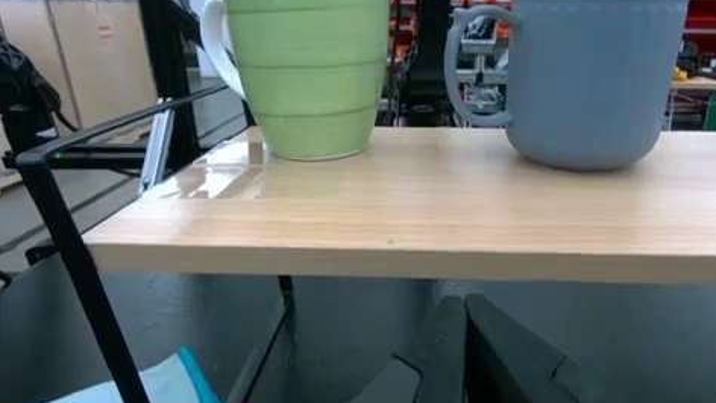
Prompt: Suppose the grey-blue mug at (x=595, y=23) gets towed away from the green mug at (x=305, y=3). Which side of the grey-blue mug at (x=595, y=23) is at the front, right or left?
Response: right

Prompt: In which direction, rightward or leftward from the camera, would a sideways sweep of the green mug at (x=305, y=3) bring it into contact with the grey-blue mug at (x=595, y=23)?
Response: rightward

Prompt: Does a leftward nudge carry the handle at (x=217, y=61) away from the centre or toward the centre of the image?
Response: away from the centre

